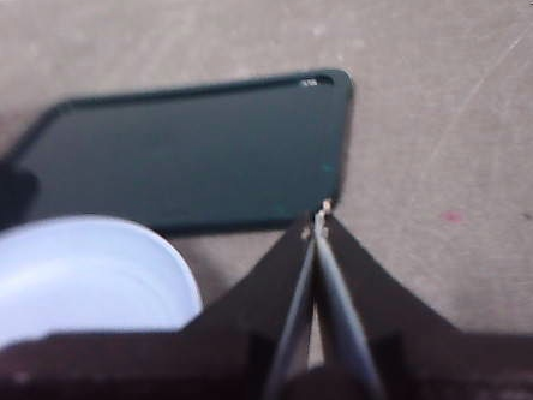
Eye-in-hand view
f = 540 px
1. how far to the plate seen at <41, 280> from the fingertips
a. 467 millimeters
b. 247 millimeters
b
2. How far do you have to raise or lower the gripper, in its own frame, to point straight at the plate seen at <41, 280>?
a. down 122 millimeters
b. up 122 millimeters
a
